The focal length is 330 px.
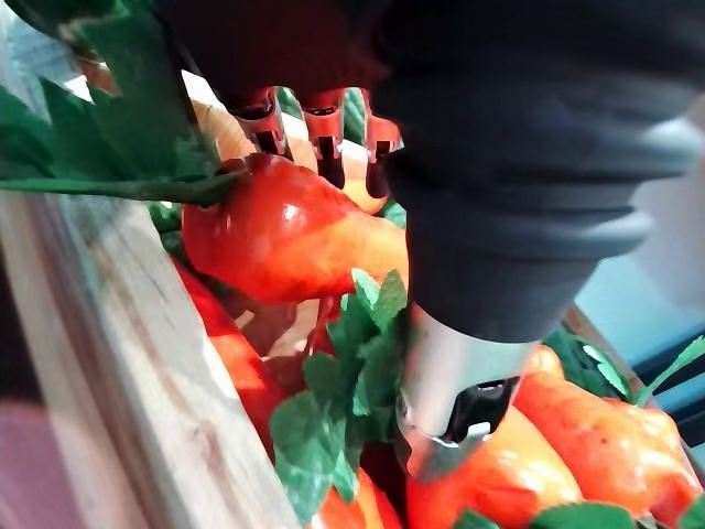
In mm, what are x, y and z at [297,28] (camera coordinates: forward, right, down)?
(66, -13, -49)

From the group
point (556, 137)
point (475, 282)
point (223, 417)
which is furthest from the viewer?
point (223, 417)

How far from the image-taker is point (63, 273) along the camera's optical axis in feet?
0.305

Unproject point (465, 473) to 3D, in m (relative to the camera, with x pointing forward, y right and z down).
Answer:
(0.107, 0.033, 0.063)

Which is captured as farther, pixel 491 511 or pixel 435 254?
pixel 491 511

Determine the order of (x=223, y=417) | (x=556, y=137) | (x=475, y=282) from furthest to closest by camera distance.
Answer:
(x=223, y=417), (x=475, y=282), (x=556, y=137)

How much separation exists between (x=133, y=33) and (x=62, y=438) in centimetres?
11.5

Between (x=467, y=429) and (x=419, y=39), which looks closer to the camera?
(x=419, y=39)

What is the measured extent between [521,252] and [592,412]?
0.414 feet

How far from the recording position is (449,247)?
0.067m

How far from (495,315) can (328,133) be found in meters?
0.103

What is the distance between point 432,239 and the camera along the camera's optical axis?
0.069 m

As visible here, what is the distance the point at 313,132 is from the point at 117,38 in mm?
68

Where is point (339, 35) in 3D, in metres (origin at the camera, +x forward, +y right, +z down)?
(0.064, -0.004, -0.046)

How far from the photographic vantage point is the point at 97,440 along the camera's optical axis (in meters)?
0.080

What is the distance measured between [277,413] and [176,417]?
25mm

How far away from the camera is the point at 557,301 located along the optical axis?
0.072 metres

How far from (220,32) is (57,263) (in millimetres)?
77

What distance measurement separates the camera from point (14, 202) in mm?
97

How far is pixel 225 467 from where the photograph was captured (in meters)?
0.084

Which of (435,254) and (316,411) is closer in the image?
(435,254)

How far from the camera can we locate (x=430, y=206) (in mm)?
65

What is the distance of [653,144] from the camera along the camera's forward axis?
0.050 meters
